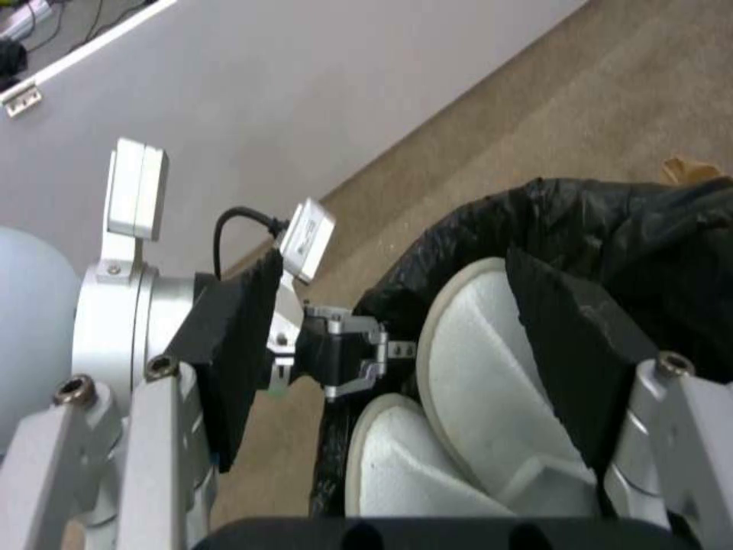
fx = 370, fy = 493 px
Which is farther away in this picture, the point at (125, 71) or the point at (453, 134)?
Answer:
the point at (453, 134)
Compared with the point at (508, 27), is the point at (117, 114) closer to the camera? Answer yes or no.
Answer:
yes
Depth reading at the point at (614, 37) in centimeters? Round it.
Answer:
about 93cm
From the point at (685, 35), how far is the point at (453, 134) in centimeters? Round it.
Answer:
about 58cm
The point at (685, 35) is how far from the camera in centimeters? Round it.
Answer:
about 88cm
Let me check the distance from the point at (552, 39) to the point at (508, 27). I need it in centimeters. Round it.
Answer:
about 17cm
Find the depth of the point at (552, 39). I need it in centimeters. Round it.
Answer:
about 97cm
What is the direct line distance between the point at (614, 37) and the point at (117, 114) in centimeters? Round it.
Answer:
about 110cm
